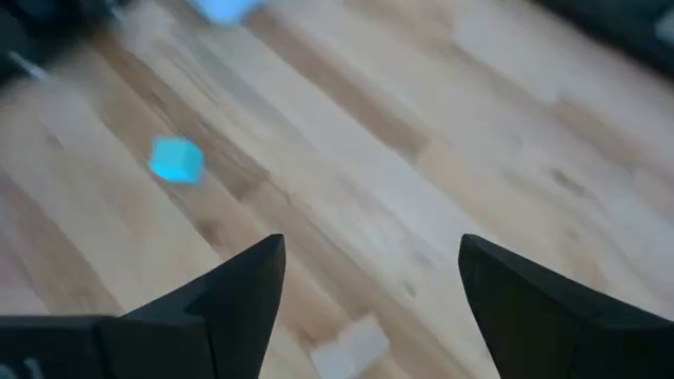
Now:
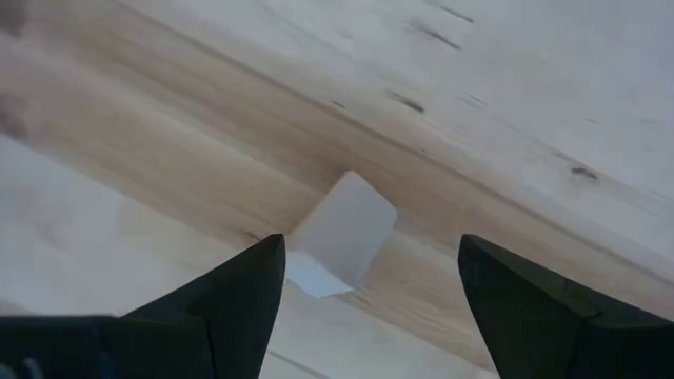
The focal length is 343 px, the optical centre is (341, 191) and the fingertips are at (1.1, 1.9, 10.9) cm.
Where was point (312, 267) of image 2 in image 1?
[338, 362]
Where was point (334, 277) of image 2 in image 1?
[351, 365]
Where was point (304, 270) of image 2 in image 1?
[334, 360]
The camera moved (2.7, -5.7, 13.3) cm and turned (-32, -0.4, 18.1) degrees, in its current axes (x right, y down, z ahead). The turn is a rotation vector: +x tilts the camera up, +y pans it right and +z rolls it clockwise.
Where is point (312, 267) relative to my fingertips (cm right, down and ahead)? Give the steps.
Match in image 1: (338, 362)
Lens distortion: small
With the camera's turn undone = (338, 362) rotated by (32, 0.4, -18.1) degrees = (360, 154)
Disparity in y = 154 - 267 = -113 px
Pixels from centre = 154 - 191 = -37 px
Depth = (focal length · move down - pixels from centre · move ahead) / disparity = (343 · (-5.7) - (-37) · 13.3) / (-113) = (-1955.1 - (-492.1)) / (-113) = -1463 / (-113) = 12.9 cm
Right of the camera = (x - centre x) · depth / focal length = (312 - 341) · 12.9 / 343 = -1.1 cm
Down from the camera = (y - centre y) · depth / focal length = (267 - 191) · 12.9 / 343 = 2.9 cm
Offset = (right, down, depth) - fingertips = (-1.1, 2.9, 12.9) - (1.1, 1.9, 10.9) = (-2.2, 1.0, 2.0) cm
Would the fingertips close on that exact spot? no
